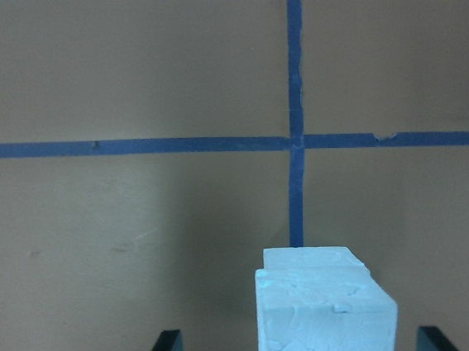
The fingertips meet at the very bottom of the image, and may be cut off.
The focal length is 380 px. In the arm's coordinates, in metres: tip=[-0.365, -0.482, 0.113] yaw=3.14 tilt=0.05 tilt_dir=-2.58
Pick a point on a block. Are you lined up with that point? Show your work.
Block: pixel (327, 320)
Where the gripper would land: (293, 322)
Error right in the picture ≈ 0.016 m
Error up in the picture ≈ 0.000 m
Picture right, in the arm's axes = (cos(yaw), sin(yaw)) = (cos(3.14), sin(3.14)) = (-1.000, 0.002)
Picture up, in the arm's axes = (-sin(yaw), cos(yaw)) = (-0.002, -1.000)
Move = error right · picture right + error up · picture up = 0.016 · (-1.000, 0.002) + 0.000 · (-0.002, -1.000) = (-0.016, 0.000) m
Goal = tip + move = (-0.365, -0.482) + (-0.016, 0.000) = (-0.381, -0.482) m
Length of the move = √((-0.016)² + 0.000²) = 0.016 m
Lined up (within 0.02 m)? 0.016 < 0.02, so yes
